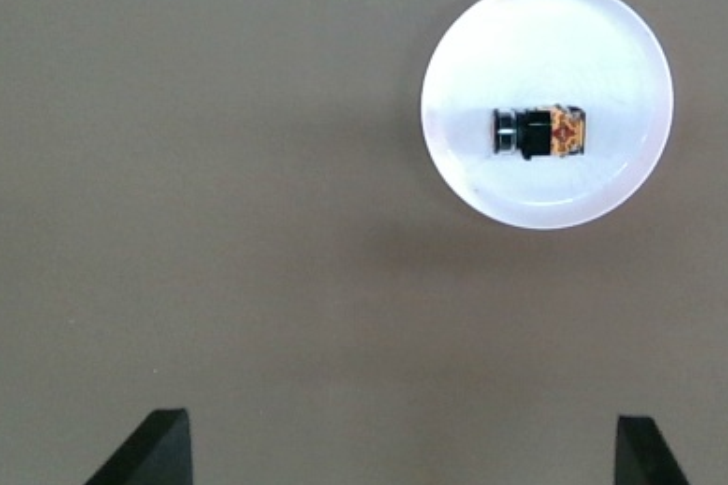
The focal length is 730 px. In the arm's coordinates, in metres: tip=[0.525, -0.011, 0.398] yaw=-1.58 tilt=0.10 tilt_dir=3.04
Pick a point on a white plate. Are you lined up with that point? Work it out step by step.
White plate: pixel (541, 44)
Where the gripper would land: (442, 137)
Offset right in the image ≈ 0.075 m
Offset up in the image ≈ 0.069 m
Image right, in the arm's axes = (cos(yaw), sin(yaw)) = (cos(-1.58), sin(-1.58)) = (-0.009, -1.000)
Image up, in the arm's axes = (-sin(yaw), cos(yaw)) = (1.000, -0.009)
Move = offset right × image right + offset up × image up = 0.075 × (-0.009, -1.000) + 0.069 × (1.000, -0.009) = (0.068, -0.076) m
Goal = tip + move = (0.525, -0.011) + (0.068, -0.076) = (0.593, -0.087) m
Length of the move = √(0.068² + (-0.076)²) = 0.102 m
Lined up (within 0.02 m)? 0.102 ≥ 0.02, so no
